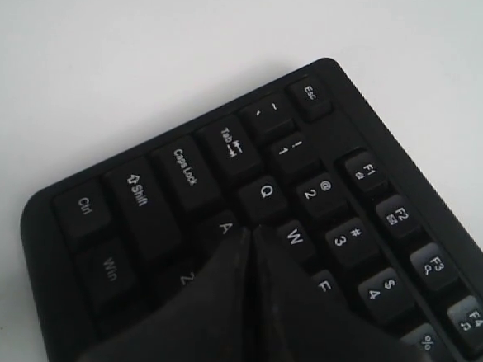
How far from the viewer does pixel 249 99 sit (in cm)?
16.3

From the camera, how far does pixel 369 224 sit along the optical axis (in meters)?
0.142

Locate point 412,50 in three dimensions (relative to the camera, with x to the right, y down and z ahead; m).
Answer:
(0.081, -0.062, 0.192)

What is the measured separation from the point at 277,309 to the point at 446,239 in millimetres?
92

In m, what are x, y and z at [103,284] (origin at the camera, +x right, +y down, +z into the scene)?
(-0.045, 0.034, 0.136)

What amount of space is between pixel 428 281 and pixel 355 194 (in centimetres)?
3.6

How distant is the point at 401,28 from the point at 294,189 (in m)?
0.111

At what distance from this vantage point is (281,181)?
0.148 meters

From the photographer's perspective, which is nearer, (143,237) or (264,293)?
(264,293)

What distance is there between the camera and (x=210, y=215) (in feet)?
0.470

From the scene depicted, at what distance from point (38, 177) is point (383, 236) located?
0.137 metres

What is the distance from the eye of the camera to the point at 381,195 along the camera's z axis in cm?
14.4

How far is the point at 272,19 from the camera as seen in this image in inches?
7.84

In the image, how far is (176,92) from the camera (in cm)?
18.5

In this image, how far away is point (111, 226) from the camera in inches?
5.63

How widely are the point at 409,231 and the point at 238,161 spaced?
63 millimetres

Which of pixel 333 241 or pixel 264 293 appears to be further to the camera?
pixel 333 241

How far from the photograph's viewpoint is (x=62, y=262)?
14.2 centimetres

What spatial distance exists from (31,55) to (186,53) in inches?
2.88

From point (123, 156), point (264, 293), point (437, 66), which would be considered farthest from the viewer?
point (437, 66)

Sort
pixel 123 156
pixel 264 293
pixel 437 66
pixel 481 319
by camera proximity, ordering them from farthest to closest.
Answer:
1. pixel 437 66
2. pixel 123 156
3. pixel 481 319
4. pixel 264 293

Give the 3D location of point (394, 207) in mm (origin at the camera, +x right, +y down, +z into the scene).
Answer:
(53, 9, 141)
